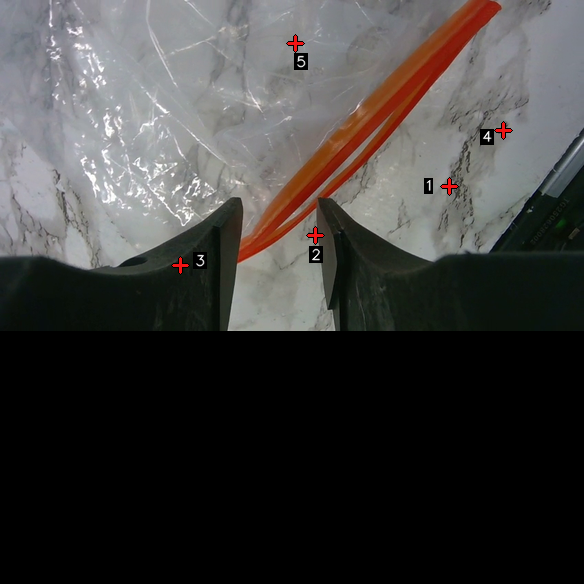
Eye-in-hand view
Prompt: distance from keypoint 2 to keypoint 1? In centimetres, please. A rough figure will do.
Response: 9 centimetres.

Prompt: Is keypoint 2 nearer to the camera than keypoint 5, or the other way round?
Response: Keypoint 5.

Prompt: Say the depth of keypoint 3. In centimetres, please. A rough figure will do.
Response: 7 centimetres.

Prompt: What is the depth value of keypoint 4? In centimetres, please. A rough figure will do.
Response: 17 centimetres.

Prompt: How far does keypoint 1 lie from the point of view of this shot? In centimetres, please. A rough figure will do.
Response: 18 centimetres.

